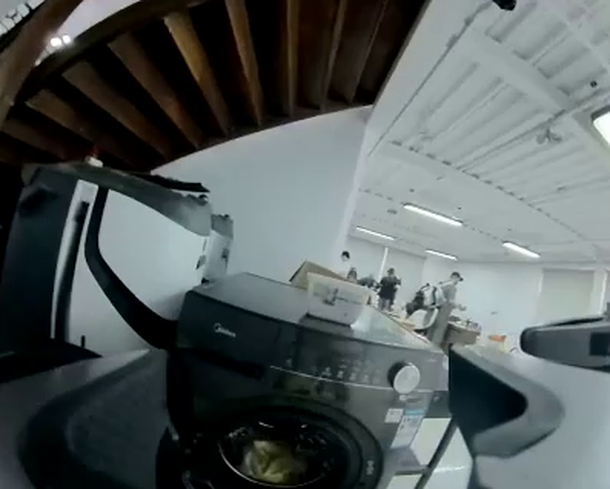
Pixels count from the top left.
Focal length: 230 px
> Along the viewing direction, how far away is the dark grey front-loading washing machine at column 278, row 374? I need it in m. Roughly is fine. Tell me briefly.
Its depth is about 0.4 m.
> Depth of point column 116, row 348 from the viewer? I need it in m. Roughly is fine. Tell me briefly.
Approximately 0.5 m.
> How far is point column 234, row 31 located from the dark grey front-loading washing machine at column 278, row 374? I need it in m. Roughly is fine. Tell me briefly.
I get 1.4 m.
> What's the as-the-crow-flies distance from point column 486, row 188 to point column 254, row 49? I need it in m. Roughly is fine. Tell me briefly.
I'd say 3.2 m.
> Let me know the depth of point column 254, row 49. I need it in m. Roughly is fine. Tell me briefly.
Depth: 1.1 m.
